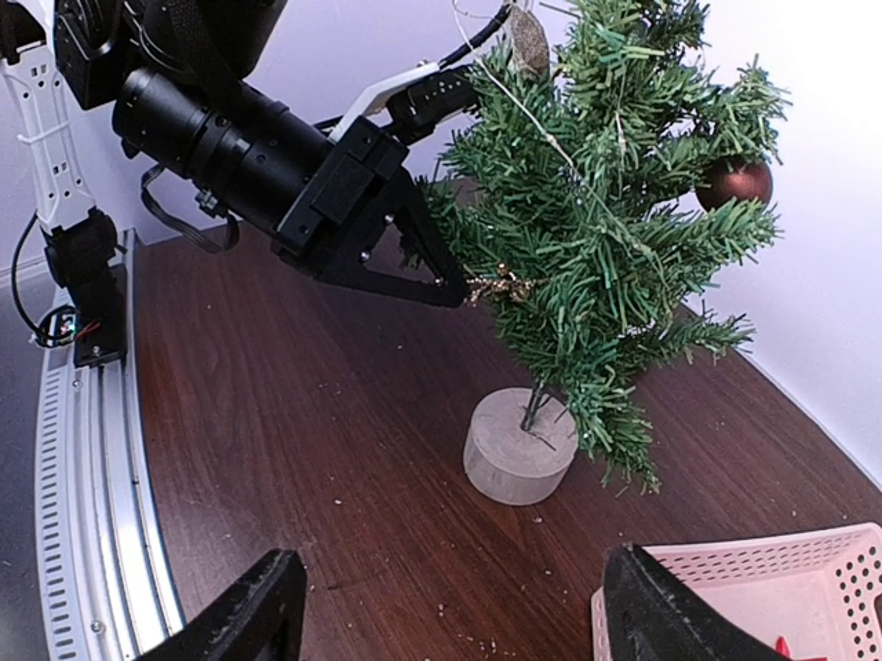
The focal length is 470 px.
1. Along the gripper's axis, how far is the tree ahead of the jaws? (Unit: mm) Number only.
114
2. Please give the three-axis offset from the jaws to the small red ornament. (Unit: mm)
right: 135, up: 76, forward: 141
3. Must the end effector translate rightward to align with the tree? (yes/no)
Yes.
